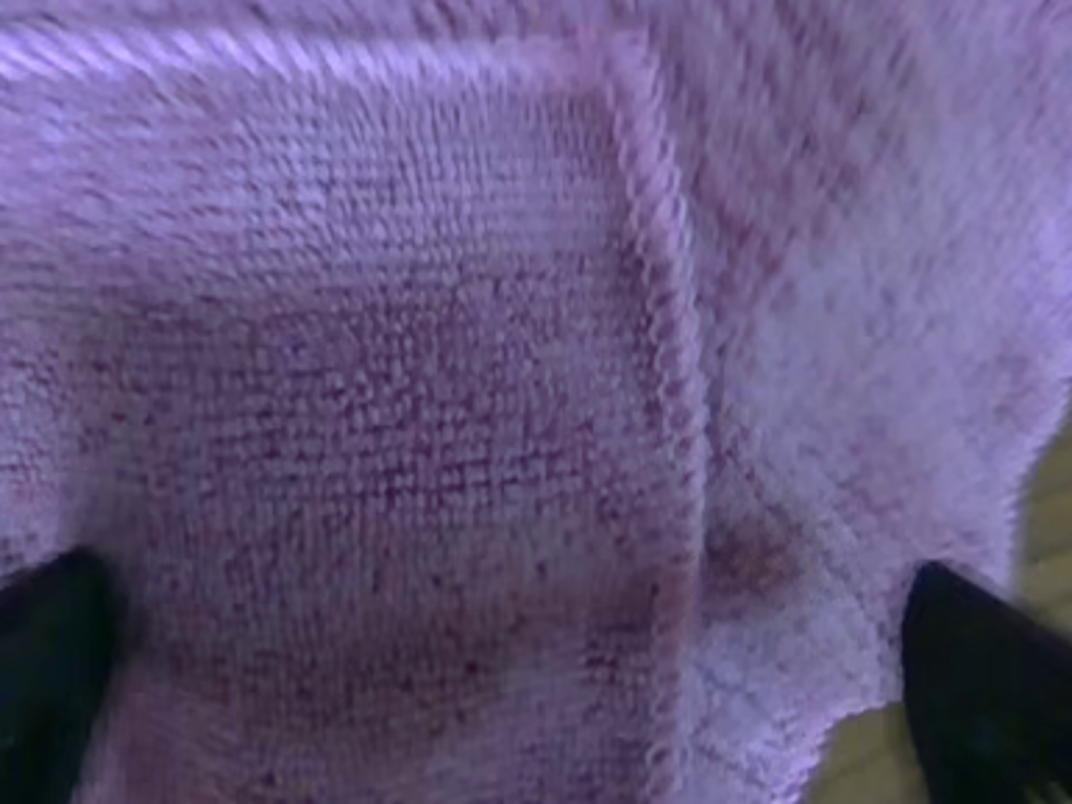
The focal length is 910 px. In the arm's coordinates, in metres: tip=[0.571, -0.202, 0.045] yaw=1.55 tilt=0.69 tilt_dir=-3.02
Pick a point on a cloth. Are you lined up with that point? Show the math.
Cloth: pixel (452, 218)
Going straight down, the gripper lands at: (508, 618)
Gap right in the picture ≈ -0.006 m
Gap up in the picture ≈ 0.047 m
Picture right, in the arm's axes = (cos(yaw), sin(yaw)) = (cos(1.55), sin(1.55)) = (0.021, 1.000)
Picture up, in the arm's axes = (-sin(yaw), cos(yaw)) = (-1.000, 0.021)
Move = gap right × picture right + gap up × picture up = -0.006 × (0.021, 1.000) + 0.047 × (-1.000, 0.021) = (-0.047, -0.005) m
Goal = tip + move = (0.571, -0.202) + (-0.047, -0.005) = (0.524, -0.207) m
Length of the move = √((-0.047)² + (-0.005)²) = 0.047 m
Lined up (within 0.02 m)? 0.047 ≥ 0.02, so no
